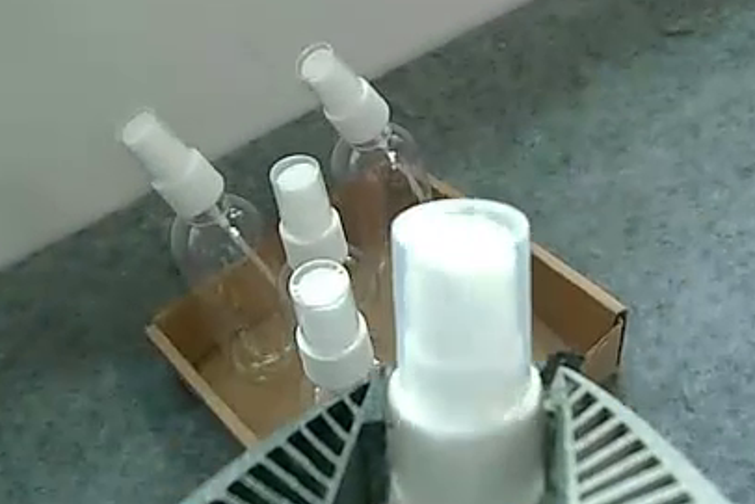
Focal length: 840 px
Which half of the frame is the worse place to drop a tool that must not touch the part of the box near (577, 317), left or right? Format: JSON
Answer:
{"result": "right"}
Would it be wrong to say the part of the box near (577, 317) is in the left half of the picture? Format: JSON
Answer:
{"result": "yes"}
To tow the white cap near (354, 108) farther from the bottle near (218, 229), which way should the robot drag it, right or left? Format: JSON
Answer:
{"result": "right"}
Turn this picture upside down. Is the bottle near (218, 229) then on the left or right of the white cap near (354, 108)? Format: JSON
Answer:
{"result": "right"}
